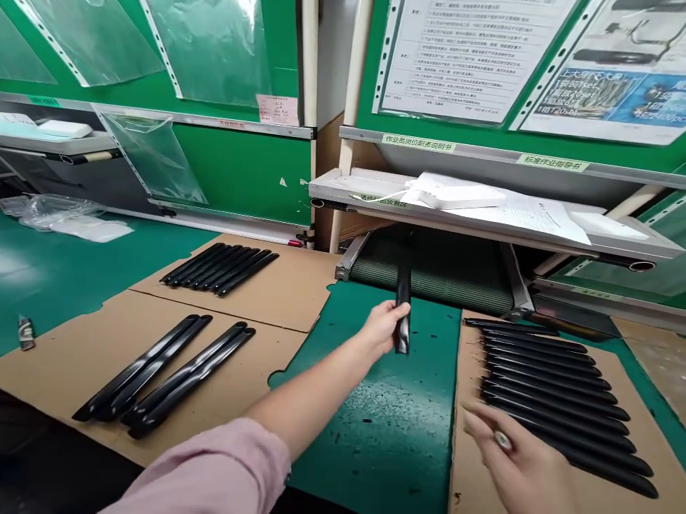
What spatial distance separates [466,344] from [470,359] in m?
0.045

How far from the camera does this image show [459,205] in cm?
38.0

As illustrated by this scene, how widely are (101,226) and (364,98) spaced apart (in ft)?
3.390

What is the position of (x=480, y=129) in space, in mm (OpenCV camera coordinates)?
(246, -303, 401)

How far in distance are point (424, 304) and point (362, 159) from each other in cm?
53.3

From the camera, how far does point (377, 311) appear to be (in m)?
0.406

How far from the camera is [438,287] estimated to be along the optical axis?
1.966 feet

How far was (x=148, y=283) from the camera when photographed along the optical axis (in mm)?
624

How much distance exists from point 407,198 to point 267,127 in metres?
0.397

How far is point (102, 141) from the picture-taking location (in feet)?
2.121

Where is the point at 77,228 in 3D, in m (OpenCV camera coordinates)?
(-0.945, -0.137, 0.821)

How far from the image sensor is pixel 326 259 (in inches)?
29.57

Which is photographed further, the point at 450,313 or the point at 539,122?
the point at 450,313

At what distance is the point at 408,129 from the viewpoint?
433 millimetres

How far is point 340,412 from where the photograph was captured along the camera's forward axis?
0.399 metres

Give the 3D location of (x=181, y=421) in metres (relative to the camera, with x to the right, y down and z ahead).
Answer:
(-0.264, 0.357, 0.375)

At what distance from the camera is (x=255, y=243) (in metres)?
0.812

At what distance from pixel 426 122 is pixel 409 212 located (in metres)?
0.224

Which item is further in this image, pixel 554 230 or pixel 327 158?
pixel 327 158

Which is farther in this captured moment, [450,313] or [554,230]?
[450,313]

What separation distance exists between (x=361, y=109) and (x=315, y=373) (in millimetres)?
603
